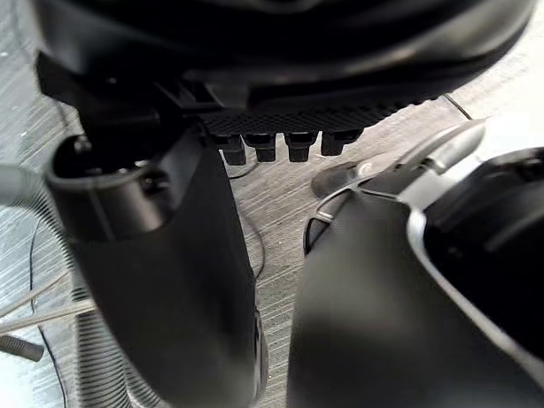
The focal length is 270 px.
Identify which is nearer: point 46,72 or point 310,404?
point 46,72

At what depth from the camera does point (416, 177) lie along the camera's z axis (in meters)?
0.129

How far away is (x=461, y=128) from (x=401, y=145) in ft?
1.443

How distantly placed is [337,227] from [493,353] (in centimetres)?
5.8

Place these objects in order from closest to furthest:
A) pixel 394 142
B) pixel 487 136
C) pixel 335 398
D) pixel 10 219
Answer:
1. pixel 335 398
2. pixel 487 136
3. pixel 394 142
4. pixel 10 219

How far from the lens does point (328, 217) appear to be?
130mm

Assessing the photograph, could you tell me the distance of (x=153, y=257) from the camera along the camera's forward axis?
0.161ft

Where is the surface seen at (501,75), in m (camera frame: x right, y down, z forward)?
(0.451, -0.252, 0.512)

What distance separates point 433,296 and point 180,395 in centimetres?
6.7

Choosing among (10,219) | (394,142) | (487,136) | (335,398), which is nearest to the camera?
(335,398)

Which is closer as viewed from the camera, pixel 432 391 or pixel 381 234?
pixel 432 391

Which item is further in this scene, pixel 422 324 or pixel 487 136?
pixel 487 136

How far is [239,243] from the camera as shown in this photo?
0.244 feet

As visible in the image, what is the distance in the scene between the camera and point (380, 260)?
0.074m

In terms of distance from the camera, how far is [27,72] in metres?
0.759

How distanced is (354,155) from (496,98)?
288mm

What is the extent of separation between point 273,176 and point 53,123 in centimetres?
63.4

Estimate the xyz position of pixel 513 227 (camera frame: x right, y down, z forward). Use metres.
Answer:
(0.088, 0.008, 0.095)

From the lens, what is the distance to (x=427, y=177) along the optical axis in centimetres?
13.0

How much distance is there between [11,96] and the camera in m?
0.775

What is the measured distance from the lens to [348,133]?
99mm

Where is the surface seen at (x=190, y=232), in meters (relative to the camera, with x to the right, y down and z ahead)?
(-0.016, 0.006, 0.053)
